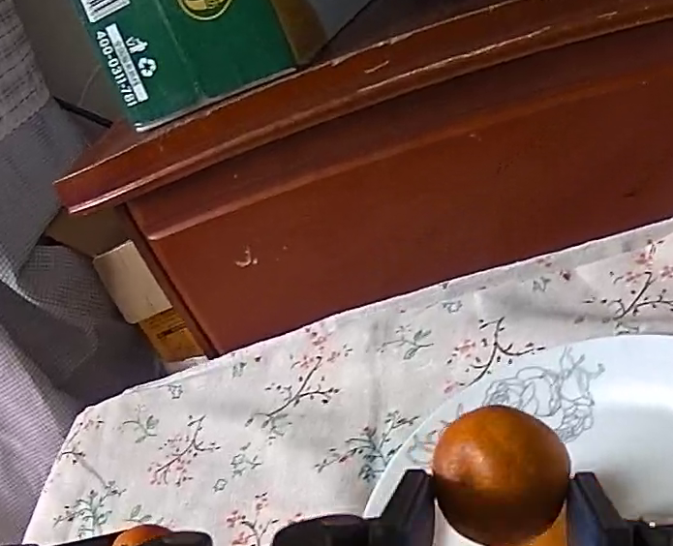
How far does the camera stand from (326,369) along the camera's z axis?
43.2 cm

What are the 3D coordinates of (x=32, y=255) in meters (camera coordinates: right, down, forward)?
(-0.282, -0.019, 0.622)

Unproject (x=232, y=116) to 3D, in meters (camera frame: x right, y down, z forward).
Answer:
(-0.057, -0.083, 0.377)

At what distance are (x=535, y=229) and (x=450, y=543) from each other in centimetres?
19.3

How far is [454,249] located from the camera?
422 mm

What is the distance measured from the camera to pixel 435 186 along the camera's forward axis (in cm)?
39.9

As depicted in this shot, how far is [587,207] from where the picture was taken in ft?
1.284

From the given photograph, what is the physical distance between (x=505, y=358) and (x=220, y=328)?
205 millimetres

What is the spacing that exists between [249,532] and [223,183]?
196 mm

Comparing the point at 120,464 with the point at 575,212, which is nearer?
the point at 575,212

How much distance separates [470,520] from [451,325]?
27.3 cm

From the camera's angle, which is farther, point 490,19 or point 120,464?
point 120,464

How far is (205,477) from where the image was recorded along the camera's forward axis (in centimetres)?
41.3

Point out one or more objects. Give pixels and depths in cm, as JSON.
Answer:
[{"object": "orange-brown fruit", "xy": [500, 476], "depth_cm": 13.0}]

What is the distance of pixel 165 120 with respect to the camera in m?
0.398

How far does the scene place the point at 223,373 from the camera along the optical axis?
481 millimetres

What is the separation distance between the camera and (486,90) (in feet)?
1.178

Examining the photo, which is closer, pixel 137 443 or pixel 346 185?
pixel 346 185
